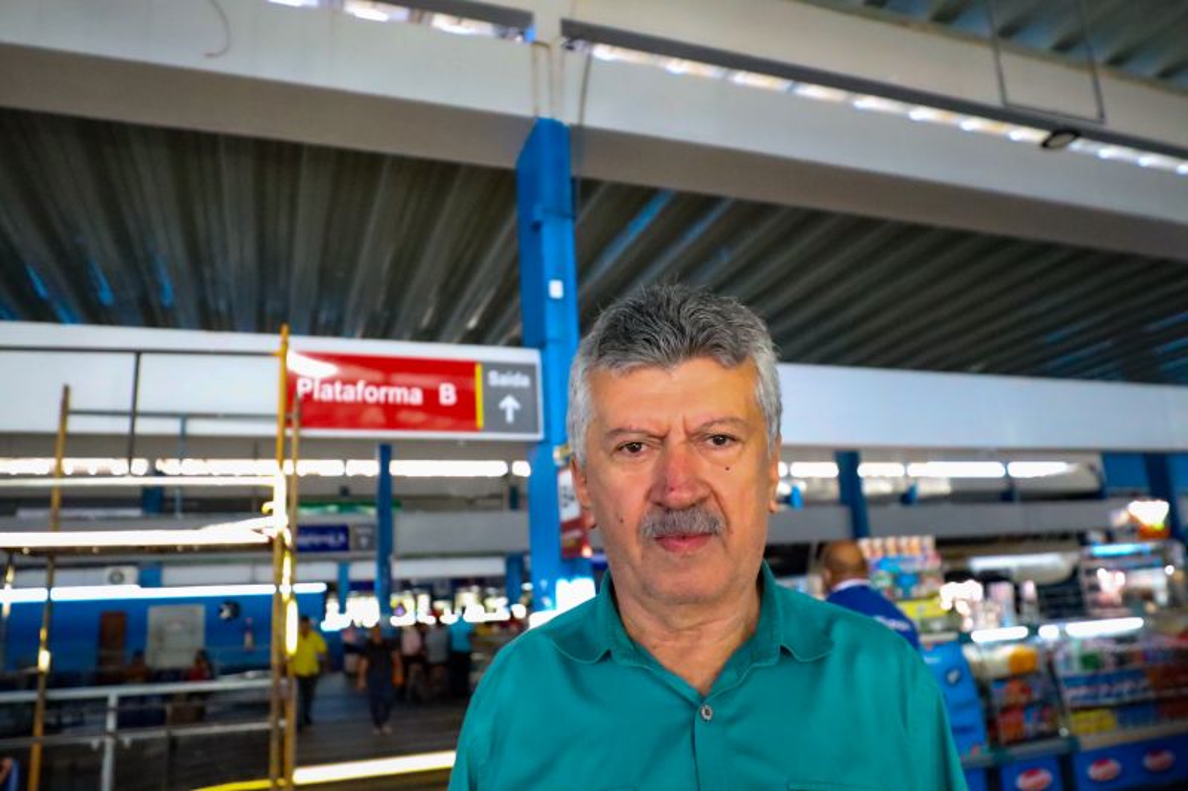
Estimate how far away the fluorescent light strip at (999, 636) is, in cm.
502.7
